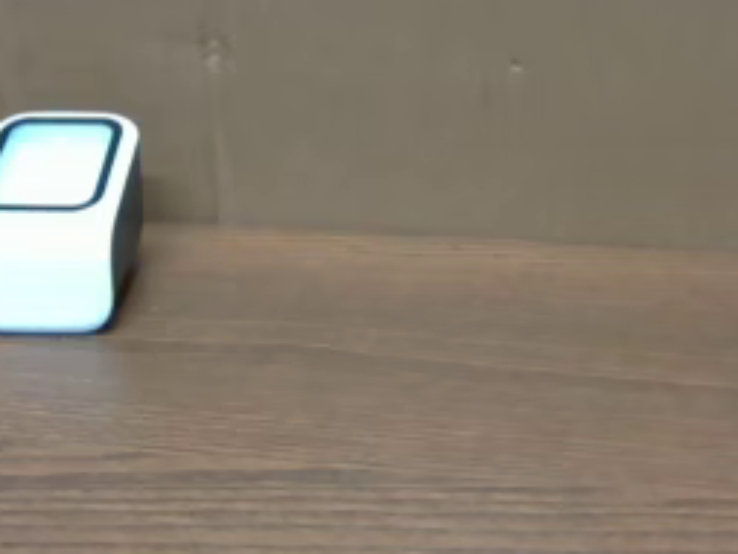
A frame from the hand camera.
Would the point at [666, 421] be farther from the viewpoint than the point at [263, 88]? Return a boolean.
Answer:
False
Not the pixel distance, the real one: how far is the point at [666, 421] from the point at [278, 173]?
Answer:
Somewhere around 0.307 m.
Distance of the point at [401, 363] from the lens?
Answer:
Somewhere near 0.490 m.
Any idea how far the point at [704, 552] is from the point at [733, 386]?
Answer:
About 0.129 m apart.
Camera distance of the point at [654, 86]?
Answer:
The point at [654, 86] sits about 0.579 m away.
